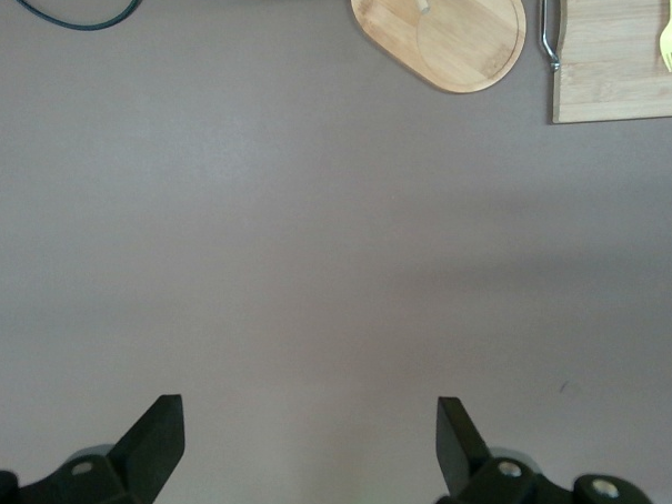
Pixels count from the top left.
- farther from camera: the spot at (x=60, y=406) than the spot at (x=212, y=109)? (Y/N)
- Y
- From this vantage point, how far off is the spot at (x=428, y=441)?
- 62.4 cm
- i need the depth for the spot at (x=643, y=362)
- 58.9 cm
- i need the depth for the spot at (x=334, y=129)
- 54.6 cm
- Where along the depth axis is the spot at (x=430, y=453), counting from the camera?
- 62.8 cm
